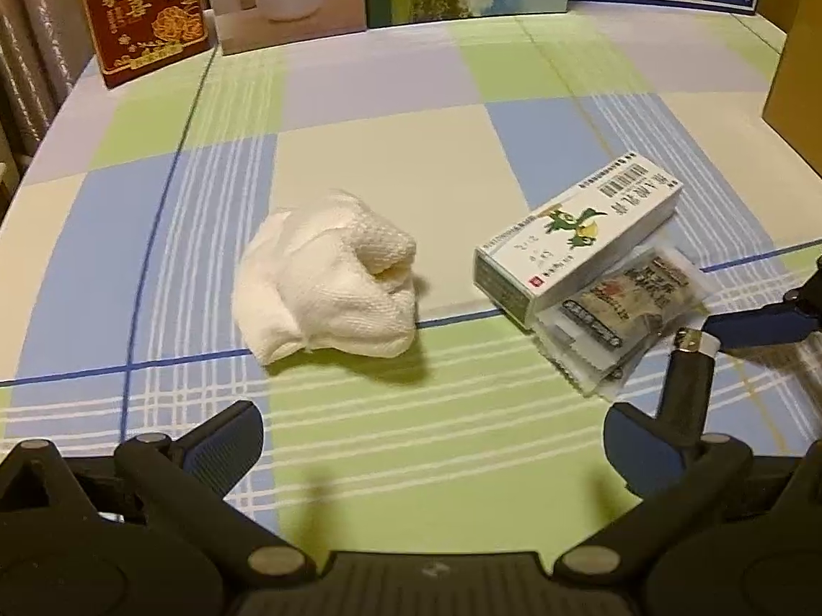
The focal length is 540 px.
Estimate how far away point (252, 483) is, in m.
0.197
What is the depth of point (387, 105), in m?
0.368
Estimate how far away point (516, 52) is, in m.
0.423
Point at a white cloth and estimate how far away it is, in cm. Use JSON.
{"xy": [326, 272], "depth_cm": 19.9}
